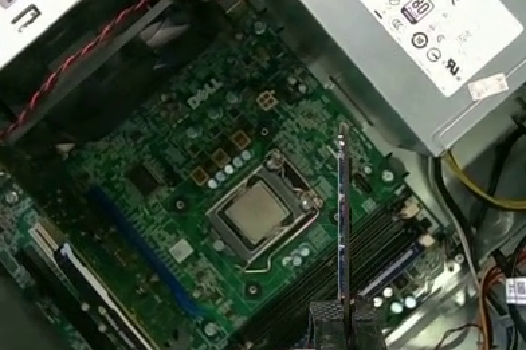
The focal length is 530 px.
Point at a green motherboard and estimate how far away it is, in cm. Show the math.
Pixel: (188, 224)
Opposite edges: (40, 304), (350, 119)
Size in the image = sqrt((350 - 40)^2 + (304 - 119)^2) = 361 px
Physical size: about 24.3 cm
Depth = focal length * physical size / size in the image = 530 * 24.3 / 361 = 35.7 cm
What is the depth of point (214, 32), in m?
0.30
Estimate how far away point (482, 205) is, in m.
0.36
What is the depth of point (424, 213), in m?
0.35
